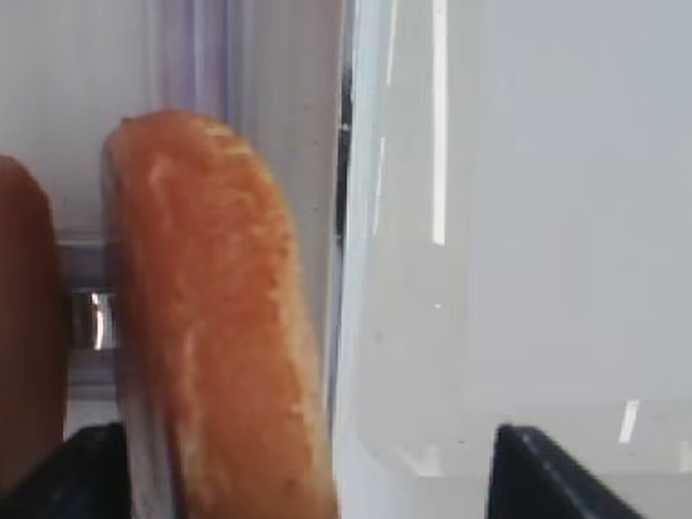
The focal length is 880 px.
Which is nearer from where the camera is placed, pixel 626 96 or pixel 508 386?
pixel 626 96

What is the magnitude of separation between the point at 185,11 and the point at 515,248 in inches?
3.42

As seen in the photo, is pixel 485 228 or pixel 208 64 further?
pixel 485 228

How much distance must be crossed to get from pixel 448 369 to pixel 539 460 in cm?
10.1

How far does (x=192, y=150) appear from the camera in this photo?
115 mm

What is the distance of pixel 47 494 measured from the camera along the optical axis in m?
0.094

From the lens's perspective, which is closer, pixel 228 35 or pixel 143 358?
pixel 143 358

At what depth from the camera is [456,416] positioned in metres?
0.212

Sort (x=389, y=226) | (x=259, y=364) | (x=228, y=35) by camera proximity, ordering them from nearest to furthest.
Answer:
1. (x=259, y=364)
2. (x=228, y=35)
3. (x=389, y=226)

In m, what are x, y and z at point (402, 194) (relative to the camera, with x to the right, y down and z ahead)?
(0.012, -0.014, 0.189)

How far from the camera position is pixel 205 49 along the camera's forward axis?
0.171m

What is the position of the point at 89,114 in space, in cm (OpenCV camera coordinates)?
(-5.1, -2.9, 17.3)

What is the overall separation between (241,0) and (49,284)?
0.065 meters

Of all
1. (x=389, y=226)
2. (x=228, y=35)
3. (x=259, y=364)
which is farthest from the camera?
(x=389, y=226)

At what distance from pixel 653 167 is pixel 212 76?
9.6cm

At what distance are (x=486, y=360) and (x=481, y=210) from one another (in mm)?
37

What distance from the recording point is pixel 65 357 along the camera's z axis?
17.9cm

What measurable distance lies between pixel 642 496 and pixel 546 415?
0.032 m

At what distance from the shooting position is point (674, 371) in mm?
215

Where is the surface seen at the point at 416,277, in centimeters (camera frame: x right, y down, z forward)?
(1.6, 0.4, 19.7)

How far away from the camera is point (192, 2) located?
0.551 ft

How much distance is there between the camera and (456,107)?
184mm

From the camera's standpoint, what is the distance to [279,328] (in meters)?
0.100
